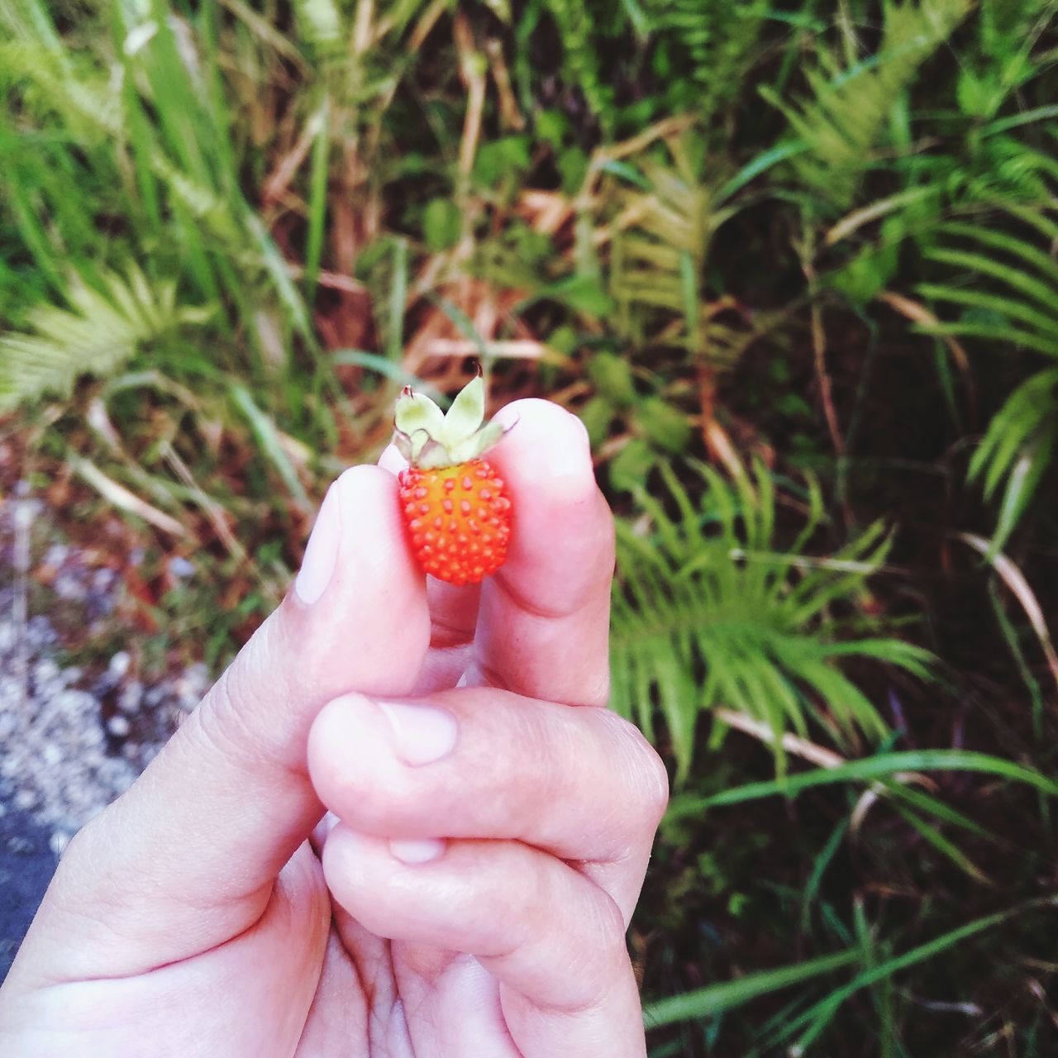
> Depth estimate for the wild strawberry at pixel (453, 486), please.
15.7 cm from the camera.
> Width of the wild strawberry at pixel (453, 486) greater than 3 cm? True or false?
false
> The wild strawberry at pixel (453, 486) — how long is it?
Estimated 2.5 cm.
